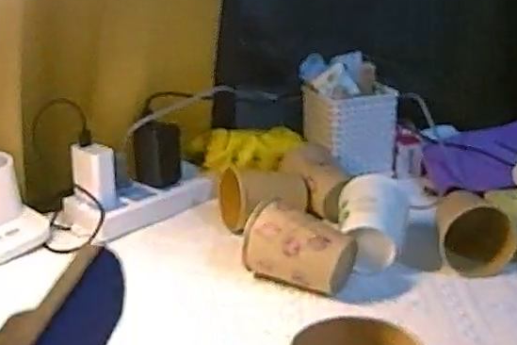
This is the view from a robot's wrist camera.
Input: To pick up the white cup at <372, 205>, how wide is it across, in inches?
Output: 2.6
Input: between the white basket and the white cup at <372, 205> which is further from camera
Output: white basket
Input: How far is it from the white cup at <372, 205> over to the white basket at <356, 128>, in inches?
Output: 7.7
